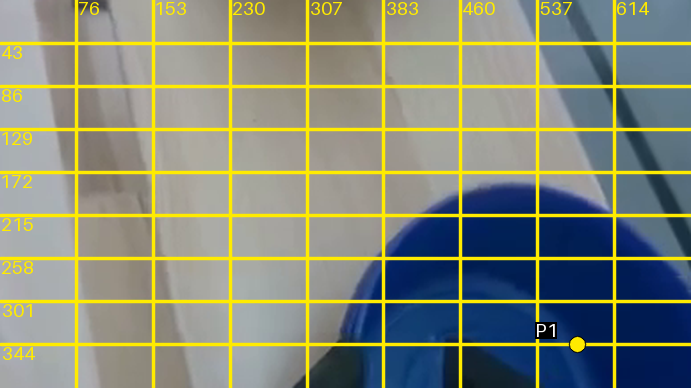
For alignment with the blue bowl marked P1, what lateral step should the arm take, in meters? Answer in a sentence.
Seen from the wrist camera, the blue bowl marked P1 is offset from the fingertips by 0.058 metres to the right.
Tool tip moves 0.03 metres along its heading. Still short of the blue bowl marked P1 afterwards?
yes
